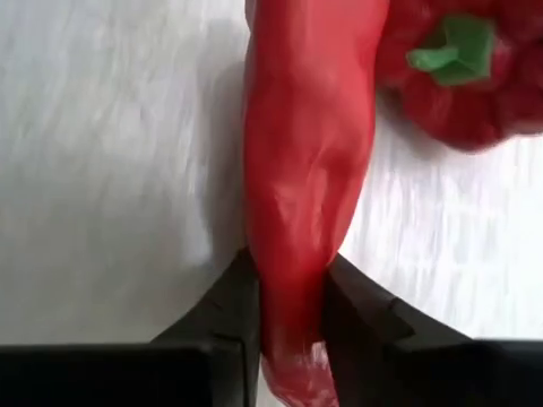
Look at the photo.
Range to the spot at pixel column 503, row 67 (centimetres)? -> Roughly 10.3cm.
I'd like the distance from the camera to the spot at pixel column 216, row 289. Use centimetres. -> Roughly 7.7cm.
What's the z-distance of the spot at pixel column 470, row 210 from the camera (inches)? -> Roughly 5.6in.
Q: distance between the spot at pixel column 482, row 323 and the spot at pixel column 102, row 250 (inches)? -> Roughly 5.4in.
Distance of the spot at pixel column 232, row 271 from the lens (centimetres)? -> Roughly 8.8cm.
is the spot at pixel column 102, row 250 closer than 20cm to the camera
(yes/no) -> Yes.
